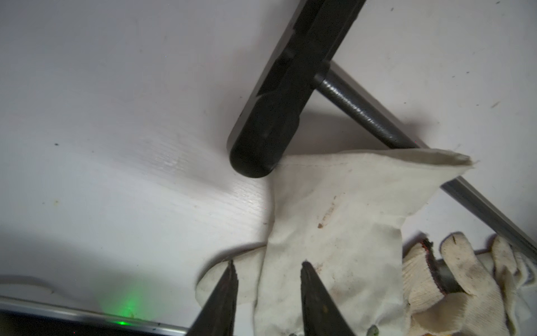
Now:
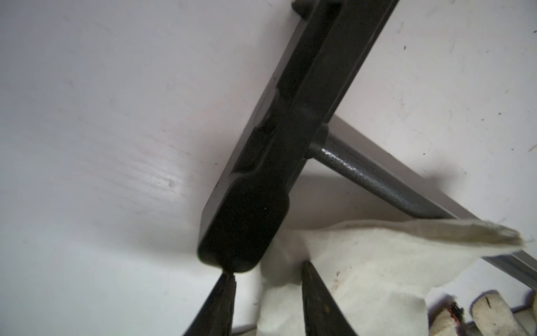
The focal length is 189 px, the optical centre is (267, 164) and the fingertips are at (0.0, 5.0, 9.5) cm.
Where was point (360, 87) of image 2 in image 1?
[355, 41]
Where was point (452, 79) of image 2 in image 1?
[429, 39]
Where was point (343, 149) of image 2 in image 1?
[340, 83]
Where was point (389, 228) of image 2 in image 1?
[375, 153]
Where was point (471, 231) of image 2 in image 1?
[436, 158]
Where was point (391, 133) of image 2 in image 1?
[378, 82]
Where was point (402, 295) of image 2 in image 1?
[382, 226]
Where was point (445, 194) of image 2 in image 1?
[421, 140]
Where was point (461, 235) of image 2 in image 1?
[427, 159]
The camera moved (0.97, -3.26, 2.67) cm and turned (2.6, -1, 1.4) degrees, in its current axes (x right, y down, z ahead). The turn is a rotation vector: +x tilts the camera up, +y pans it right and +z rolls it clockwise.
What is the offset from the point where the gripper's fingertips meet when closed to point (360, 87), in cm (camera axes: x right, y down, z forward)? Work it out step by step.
In image 1: (355, 41)
Lens distortion: small, but non-square pixels can throw off triangulation
Estimated depth ≈ 9.3 cm
Right of the camera ≈ 4.6 cm
Down from the camera ≈ -3.5 cm
From the fingertips = (right, down, depth) - fingertips = (4.6, -3.5, 9.3) - (0.0, 5.0, 9.5) = (4.6, -8.5, -0.2) cm
Between the fingers? no
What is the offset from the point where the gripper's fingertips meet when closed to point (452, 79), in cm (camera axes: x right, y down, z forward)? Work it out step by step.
In image 1: (429, 39)
Lens distortion: small, but non-square pixels can throw off triangulation
Estimated depth ≈ 10.1 cm
Right of the camera ≈ 9.9 cm
Down from the camera ≈ -4.3 cm
From the fingertips = (right, down, depth) - fingertips = (9.9, -4.3, 10.1) - (0.0, 5.0, 9.5) = (9.9, -9.3, 0.6) cm
Between the fingers? no
